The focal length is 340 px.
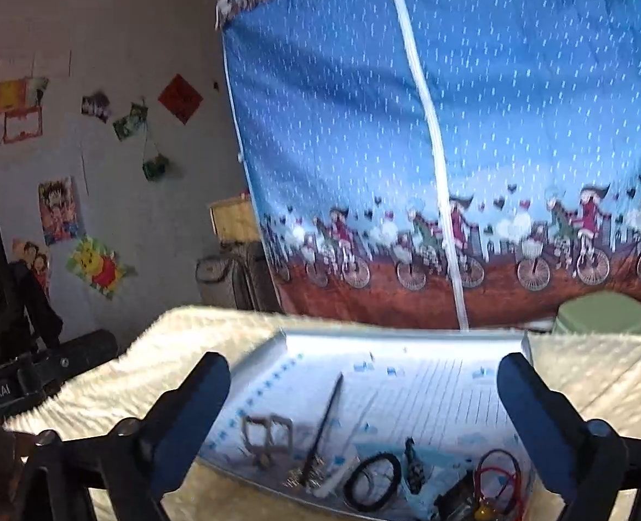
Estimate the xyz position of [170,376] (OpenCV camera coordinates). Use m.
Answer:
(-0.233, 0.173, 0.456)

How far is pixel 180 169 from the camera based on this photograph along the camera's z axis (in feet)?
7.692

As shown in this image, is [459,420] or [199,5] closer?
[459,420]

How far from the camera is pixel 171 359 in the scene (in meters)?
0.538

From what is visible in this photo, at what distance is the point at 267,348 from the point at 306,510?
0.279 metres

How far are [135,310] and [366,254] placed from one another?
171.0 cm

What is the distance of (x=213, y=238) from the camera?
258.1 centimetres

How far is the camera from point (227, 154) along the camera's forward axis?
2706mm

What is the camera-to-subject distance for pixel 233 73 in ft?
4.017

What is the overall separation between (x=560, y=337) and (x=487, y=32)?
771 mm

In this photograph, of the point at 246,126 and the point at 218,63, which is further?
the point at 218,63

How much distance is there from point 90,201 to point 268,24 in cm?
155.4

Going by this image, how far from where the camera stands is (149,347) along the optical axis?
622 mm

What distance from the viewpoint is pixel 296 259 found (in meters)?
1.266

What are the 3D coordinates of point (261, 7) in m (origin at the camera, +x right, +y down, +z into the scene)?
(-0.266, -0.993, 1.046)

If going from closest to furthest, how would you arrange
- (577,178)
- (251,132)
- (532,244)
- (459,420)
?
(459,420) → (577,178) → (532,244) → (251,132)

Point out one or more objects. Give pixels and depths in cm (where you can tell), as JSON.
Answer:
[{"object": "green round stool", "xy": [605, 311], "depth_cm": 60.8}, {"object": "red cord bracelet", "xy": [494, 492]}, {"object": "long black hair stick", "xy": [322, 427], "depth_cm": 31.8}, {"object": "black hair tie", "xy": [373, 482]}, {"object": "silver tray", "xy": [270, 347], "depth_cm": 48.3}, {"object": "beige square clip", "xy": [267, 431]}]

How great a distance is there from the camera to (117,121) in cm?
189.4
